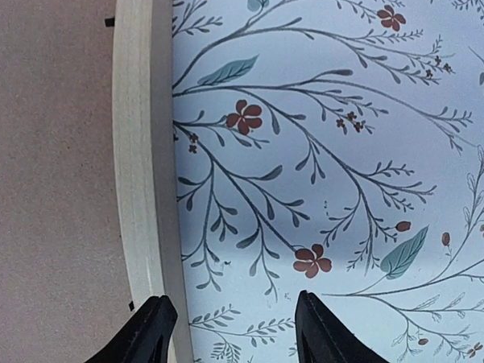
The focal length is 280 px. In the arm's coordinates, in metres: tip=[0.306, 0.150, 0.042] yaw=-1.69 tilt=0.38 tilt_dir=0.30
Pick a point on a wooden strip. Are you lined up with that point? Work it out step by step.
Wooden strip: pixel (142, 40)
Where the gripper would land: (243, 267)
Gap right in the image ≈ -0.036 m
Gap up in the image ≈ 0.104 m
Image right, in the arm's axes = (cos(yaw), sin(yaw)) = (cos(-1.69), sin(-1.69)) = (-0.119, -0.993)
Image up, in the arm's axes = (-sin(yaw), cos(yaw)) = (0.993, -0.119)
Move = gap right × image right + gap up × image up = -0.036 × (-0.119, -0.993) + 0.104 × (0.993, -0.119) = (0.108, 0.023) m
Target = tip + move = (0.306, 0.150) + (0.108, 0.023) = (0.414, 0.173) m
Length of the move = √(0.108² + 0.023²) = 0.110 m
Lined up (within 0.02 m)? 0.110 ≥ 0.02, so no
